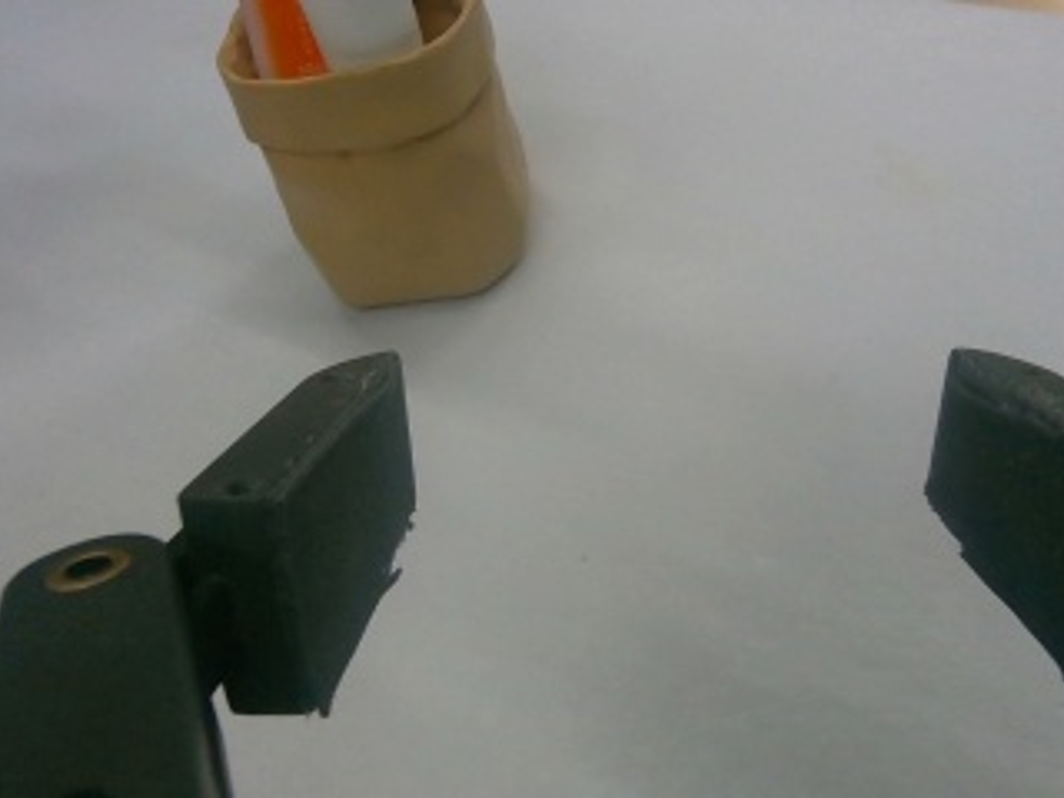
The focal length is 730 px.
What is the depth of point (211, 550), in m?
0.067
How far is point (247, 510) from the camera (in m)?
0.066
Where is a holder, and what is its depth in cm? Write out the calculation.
Pixel: (380, 157)
Edge pixels: (268, 165), (516, 135)
Size in pixels = √((516 - 268)² + (165 - 135)²) = 250 px
Real size ≈ 6.7 cm
Distance from the camera = focal length × real size / size in pixels = 730 × 6.7 / 250 = 19.6 cm
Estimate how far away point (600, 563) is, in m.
0.166
